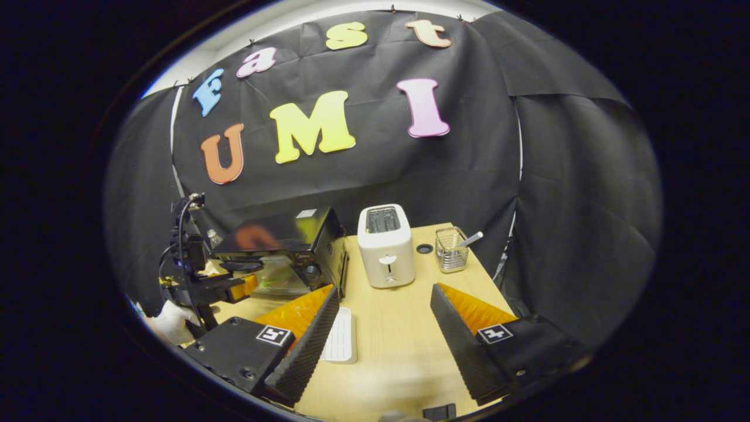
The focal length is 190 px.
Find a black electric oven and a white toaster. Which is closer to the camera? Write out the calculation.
Black electric oven: at (281, 252), depth ~ 33.6 cm
White toaster: at (385, 246), depth ~ 38.4 cm
Comparison: 33.6 < 38.4
Closer to the camera: black electric oven
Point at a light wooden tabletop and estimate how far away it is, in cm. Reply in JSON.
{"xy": [404, 328], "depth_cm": 31.8}
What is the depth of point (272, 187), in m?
0.734
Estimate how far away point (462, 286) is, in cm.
39.8
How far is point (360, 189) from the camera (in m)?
0.735
